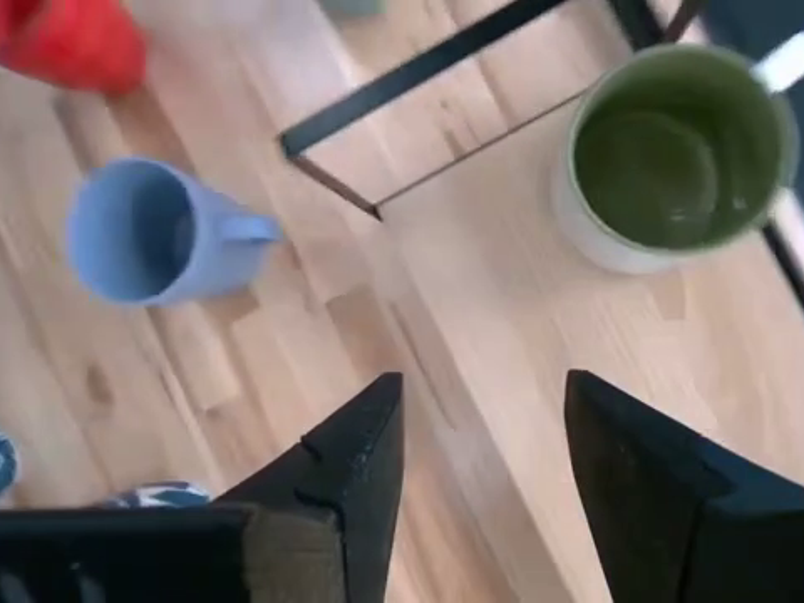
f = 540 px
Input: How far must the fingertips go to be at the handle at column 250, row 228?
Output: 0.254 metres
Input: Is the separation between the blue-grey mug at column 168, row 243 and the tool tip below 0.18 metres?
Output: No
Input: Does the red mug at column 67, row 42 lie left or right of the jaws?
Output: Left
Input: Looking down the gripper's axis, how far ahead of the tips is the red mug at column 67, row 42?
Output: 0.278 metres
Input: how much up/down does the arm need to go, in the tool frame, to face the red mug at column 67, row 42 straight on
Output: 0.090 metres up
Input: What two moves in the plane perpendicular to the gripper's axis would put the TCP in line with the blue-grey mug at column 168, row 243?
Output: 0.212 metres left, 0.044 metres down
